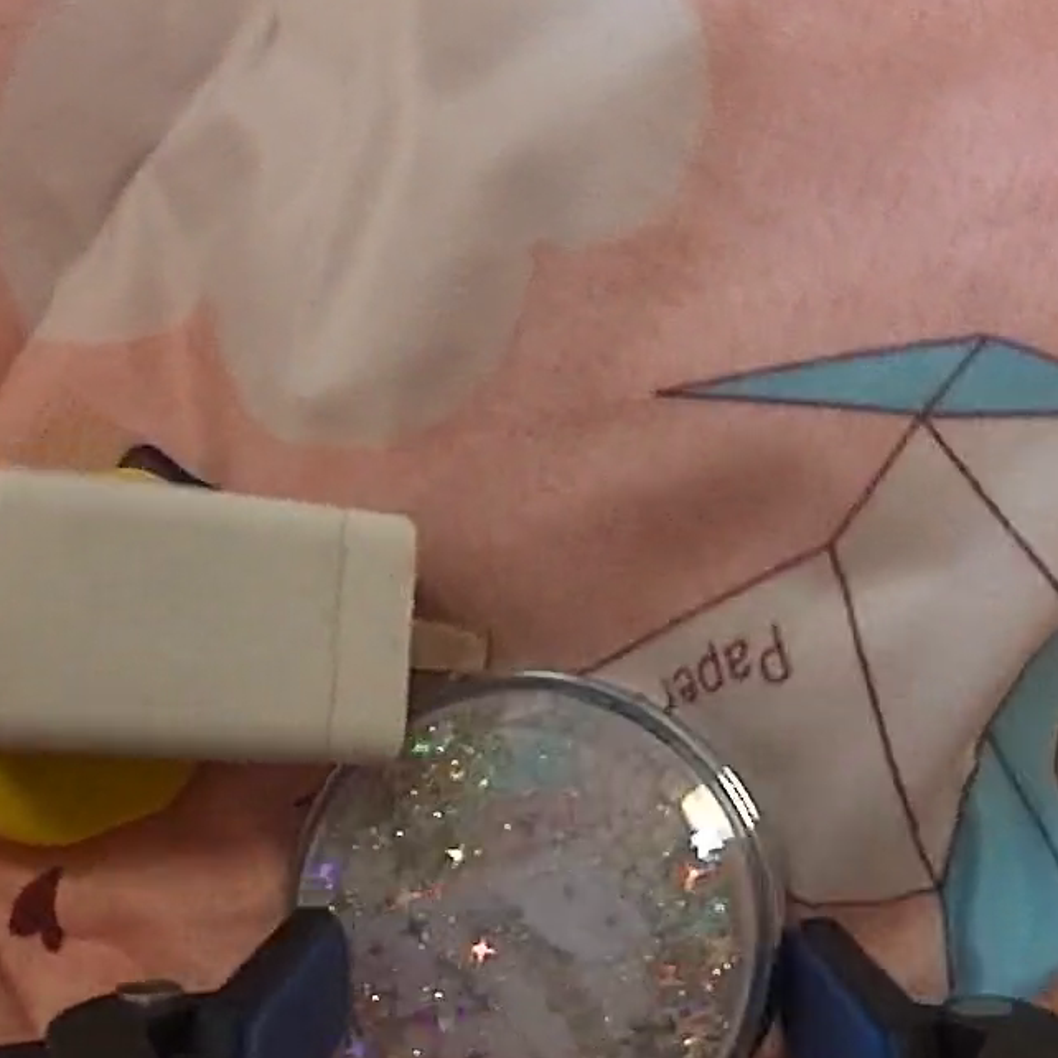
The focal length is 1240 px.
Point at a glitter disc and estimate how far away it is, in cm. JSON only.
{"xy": [557, 902], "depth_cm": 13.5}
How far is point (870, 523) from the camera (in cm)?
14.3
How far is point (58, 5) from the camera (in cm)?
15.9
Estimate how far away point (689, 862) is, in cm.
13.3
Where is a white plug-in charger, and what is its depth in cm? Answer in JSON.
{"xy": [145, 620], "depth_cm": 13.5}
